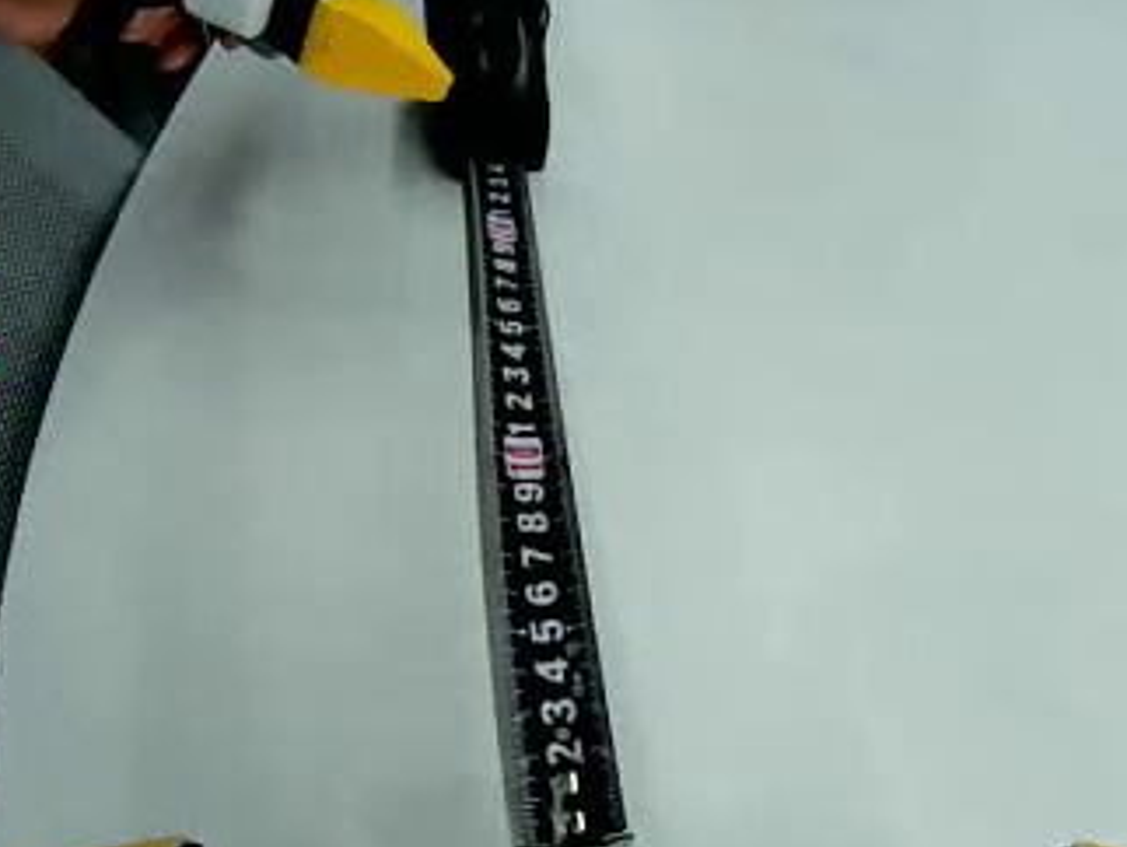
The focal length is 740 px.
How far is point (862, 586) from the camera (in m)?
0.19
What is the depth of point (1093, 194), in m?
0.28
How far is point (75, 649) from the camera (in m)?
0.18
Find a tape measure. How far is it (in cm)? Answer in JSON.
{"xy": [565, 771], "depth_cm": 15.8}
